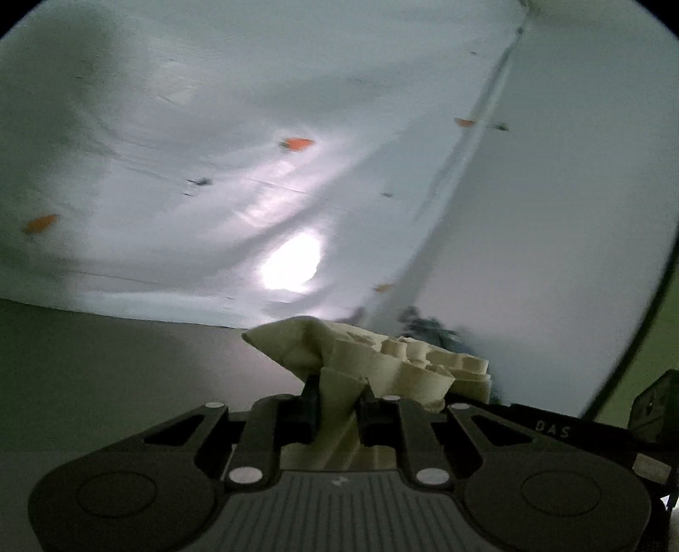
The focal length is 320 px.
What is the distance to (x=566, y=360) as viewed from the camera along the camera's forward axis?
2.187ft

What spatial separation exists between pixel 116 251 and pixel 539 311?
3.108 feet

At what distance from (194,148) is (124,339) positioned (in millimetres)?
335

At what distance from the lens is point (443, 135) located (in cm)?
76.0

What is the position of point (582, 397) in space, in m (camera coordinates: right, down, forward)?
(0.626, 0.221, 0.628)

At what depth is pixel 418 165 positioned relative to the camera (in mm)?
771

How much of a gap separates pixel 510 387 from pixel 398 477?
840mm

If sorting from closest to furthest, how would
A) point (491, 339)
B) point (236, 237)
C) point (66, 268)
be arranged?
1. point (66, 268)
2. point (236, 237)
3. point (491, 339)

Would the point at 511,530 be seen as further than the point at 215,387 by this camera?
No

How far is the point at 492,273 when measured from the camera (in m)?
0.816

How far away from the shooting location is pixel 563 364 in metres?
0.670

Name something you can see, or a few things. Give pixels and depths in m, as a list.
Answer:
- pale blue garment (254, 169): 0.521 m

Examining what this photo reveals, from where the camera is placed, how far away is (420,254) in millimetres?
947

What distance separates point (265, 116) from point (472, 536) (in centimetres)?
58.7

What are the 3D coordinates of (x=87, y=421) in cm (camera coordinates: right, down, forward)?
(-30.3, 13.4, 28.2)

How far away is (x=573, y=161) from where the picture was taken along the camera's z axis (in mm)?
661

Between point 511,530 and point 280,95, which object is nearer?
point 511,530

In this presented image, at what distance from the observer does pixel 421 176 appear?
80.1cm
